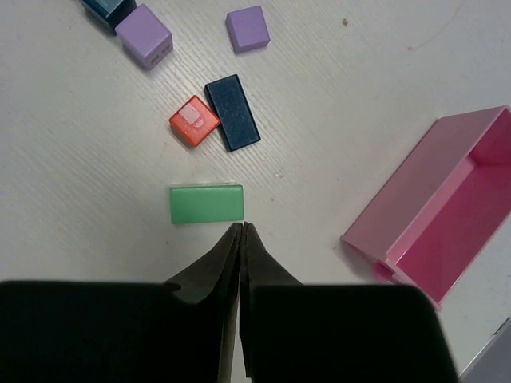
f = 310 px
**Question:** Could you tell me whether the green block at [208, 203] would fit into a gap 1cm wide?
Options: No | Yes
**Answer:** No

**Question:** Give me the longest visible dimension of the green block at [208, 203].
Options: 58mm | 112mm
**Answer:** 58mm

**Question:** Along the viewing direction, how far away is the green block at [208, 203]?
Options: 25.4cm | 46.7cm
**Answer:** 25.4cm

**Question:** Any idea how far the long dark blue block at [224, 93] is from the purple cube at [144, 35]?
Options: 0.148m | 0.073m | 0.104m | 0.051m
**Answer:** 0.073m

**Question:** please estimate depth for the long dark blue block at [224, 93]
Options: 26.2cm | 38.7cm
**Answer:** 26.2cm

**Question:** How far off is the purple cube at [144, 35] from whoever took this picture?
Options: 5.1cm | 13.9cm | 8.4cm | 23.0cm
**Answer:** 23.0cm

